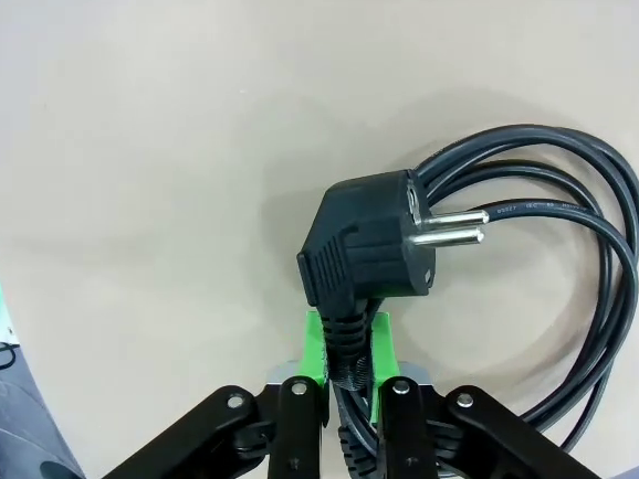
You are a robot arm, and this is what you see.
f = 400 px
the spot at pixel [16, 454] vs the spot at pixel [72, 449] closest: the spot at pixel [72, 449]
the spot at pixel [441, 296] distance from viewpoint: 16.2 cm
the spot at pixel [178, 301] distance from lens: 16.6 cm
farther from viewpoint the spot at pixel [447, 456] vs the spot at pixel [471, 34]: the spot at pixel [471, 34]
the spot at pixel [616, 194] z distance from camera: 13.8 cm
the spot at pixel [447, 456] → the spot at pixel [72, 449] length: 23.9 cm
